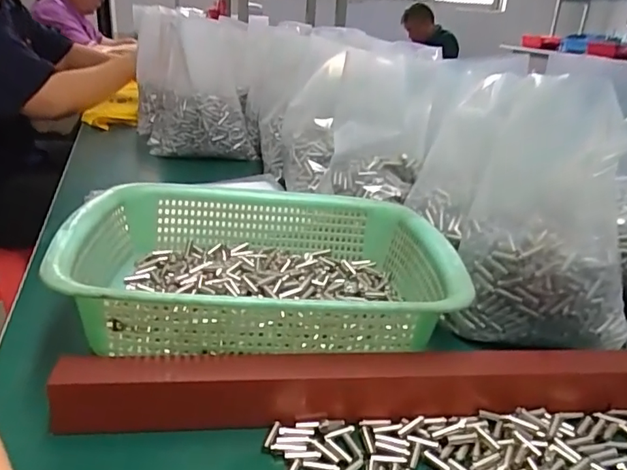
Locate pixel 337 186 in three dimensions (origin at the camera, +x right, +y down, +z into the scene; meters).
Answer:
(0.028, -0.055, 0.584)

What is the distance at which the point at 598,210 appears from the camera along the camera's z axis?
1.358ft

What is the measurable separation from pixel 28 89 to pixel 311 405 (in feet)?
3.211

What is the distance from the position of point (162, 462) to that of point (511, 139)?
335 millimetres

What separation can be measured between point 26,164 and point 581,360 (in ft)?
4.288

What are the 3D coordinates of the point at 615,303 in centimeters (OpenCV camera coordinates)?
(23.5, 5.4, 40.2)

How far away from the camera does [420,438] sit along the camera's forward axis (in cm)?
32.2

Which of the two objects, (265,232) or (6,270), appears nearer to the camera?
(265,232)

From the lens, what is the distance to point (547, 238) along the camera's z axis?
40.6cm

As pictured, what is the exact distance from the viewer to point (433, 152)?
544 millimetres

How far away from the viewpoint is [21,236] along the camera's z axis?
138.3 centimetres

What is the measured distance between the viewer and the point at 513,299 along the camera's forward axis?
39.8 centimetres

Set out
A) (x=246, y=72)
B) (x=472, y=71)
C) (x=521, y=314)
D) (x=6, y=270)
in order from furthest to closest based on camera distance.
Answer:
(x=6, y=270)
(x=246, y=72)
(x=472, y=71)
(x=521, y=314)

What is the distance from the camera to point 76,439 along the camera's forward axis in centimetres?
30.7

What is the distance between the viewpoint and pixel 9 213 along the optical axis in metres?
1.343

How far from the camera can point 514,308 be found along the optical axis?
0.402 meters

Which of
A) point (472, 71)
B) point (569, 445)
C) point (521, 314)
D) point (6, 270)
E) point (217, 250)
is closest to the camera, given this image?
point (569, 445)

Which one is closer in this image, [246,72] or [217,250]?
[217,250]

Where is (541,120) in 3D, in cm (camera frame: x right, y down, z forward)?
(16.9, -8.5, 38.3)

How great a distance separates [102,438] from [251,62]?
2.263 ft

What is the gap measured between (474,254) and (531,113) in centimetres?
11.5

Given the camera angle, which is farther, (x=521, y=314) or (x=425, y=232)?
(x=425, y=232)

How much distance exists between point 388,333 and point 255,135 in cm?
62.4
